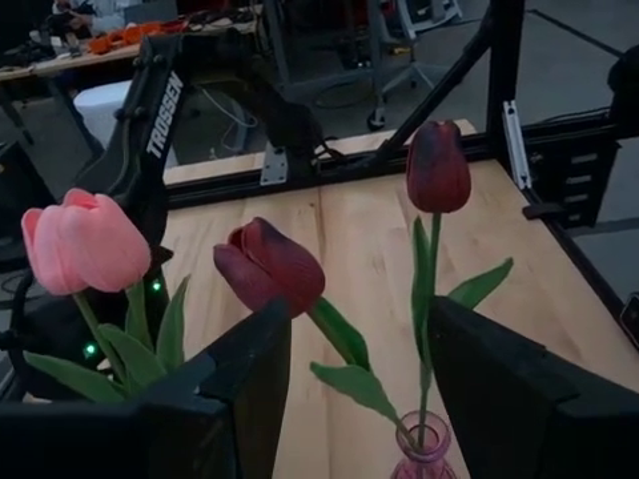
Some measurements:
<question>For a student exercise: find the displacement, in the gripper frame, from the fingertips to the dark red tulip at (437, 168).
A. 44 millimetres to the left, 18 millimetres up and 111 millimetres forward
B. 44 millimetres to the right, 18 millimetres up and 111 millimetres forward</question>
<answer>B. 44 millimetres to the right, 18 millimetres up and 111 millimetres forward</answer>
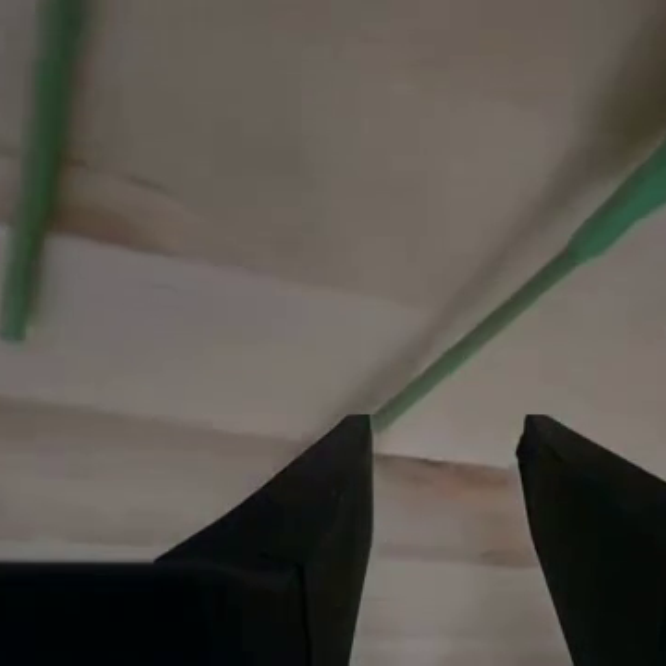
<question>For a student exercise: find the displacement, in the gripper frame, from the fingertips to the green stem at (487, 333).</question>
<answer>11 millimetres to the right, 7 millimetres up and 35 millimetres forward</answer>
